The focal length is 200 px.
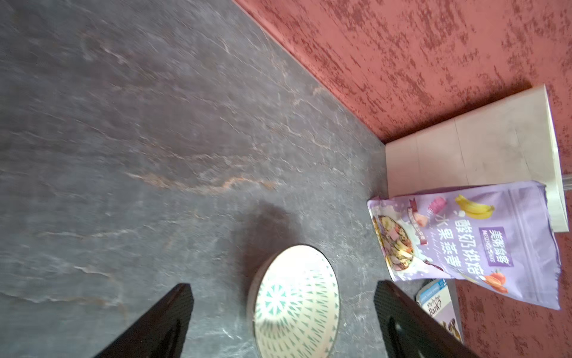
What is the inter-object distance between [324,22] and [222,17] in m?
0.18

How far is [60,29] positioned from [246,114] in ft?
0.63

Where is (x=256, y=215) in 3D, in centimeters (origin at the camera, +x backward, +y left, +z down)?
(-26.7, 3.6, 4.6)

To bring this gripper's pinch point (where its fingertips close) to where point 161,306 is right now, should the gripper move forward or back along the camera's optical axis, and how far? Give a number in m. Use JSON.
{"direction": "back", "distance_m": 0.018}

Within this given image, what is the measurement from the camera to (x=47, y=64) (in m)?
0.17

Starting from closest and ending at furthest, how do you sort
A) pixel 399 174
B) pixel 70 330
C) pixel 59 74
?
pixel 70 330 → pixel 59 74 → pixel 399 174

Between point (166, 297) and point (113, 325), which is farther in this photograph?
point (113, 325)

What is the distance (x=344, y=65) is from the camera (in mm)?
421

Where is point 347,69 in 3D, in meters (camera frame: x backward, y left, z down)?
(-0.427, -0.135, -0.216)

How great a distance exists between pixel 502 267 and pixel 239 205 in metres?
0.38

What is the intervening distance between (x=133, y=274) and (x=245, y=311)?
0.12m

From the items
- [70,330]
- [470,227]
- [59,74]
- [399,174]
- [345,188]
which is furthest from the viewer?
[399,174]

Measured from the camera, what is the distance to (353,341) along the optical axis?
323 millimetres

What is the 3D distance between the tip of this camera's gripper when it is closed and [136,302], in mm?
160

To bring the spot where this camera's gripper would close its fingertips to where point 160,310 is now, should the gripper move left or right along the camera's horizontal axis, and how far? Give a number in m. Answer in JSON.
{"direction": "left", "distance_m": 0.046}

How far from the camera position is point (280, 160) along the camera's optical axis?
31.4 cm

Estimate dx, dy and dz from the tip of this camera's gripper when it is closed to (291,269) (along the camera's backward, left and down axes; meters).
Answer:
(-0.161, -0.010, 0.059)

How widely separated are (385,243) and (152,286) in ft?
1.35

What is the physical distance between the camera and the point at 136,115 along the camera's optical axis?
208mm

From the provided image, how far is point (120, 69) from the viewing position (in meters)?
0.21

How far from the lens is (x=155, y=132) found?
215 mm

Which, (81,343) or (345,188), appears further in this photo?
(345,188)

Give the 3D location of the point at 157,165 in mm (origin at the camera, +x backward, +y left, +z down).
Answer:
(-209, 131, -12)

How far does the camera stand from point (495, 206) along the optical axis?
282 millimetres

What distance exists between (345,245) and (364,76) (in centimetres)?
33.2

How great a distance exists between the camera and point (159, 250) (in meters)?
0.19

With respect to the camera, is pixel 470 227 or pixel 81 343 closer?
pixel 81 343
